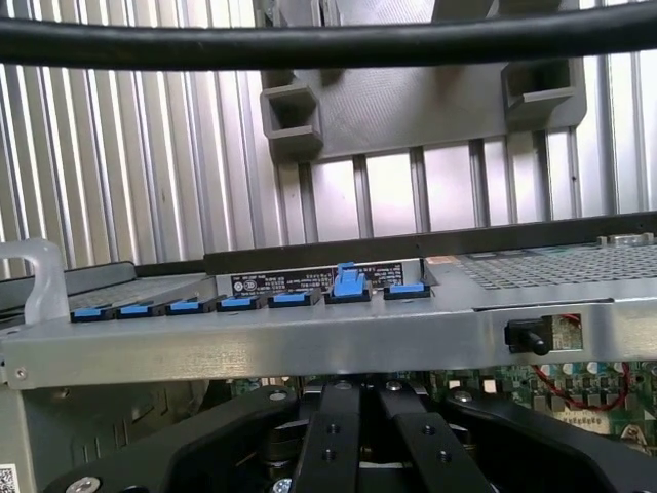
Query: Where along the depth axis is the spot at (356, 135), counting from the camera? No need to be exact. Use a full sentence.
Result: In camera coordinates, the spot at (356, 135) has a depth of 28 cm.
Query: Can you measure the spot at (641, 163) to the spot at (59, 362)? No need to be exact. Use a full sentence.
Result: The distance separating the spot at (641, 163) and the spot at (59, 362) is roughly 33 cm.
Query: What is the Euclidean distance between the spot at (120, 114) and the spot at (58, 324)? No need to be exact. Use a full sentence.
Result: From the spot at (120, 114) to the spot at (58, 324) it is 21 cm.
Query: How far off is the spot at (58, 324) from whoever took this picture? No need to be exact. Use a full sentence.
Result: The spot at (58, 324) appears at a camera distance of 16 cm.
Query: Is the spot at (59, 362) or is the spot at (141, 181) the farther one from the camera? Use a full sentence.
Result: Of the spot at (59, 362) and the spot at (141, 181), the camera is farther from the spot at (141, 181).
